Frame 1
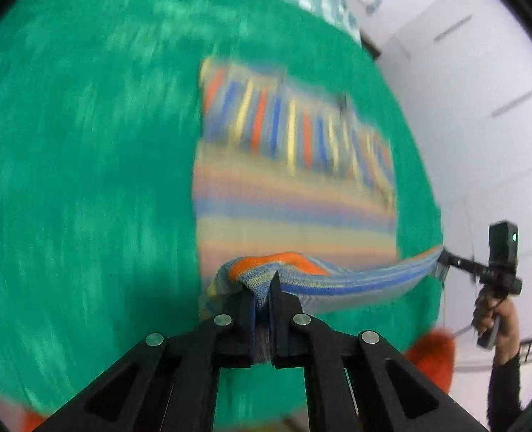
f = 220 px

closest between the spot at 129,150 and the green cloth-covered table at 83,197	the green cloth-covered table at 83,197
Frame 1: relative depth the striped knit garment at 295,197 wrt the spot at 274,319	0.176 m
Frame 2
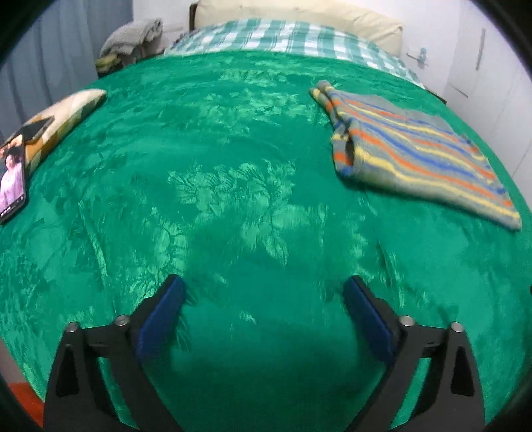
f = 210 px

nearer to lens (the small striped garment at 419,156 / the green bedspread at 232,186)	the green bedspread
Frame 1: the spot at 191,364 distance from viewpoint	0.049 m
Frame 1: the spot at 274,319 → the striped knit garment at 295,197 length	0.188 m
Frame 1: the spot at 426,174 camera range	0.520 m
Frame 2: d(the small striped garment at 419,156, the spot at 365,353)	0.199 m
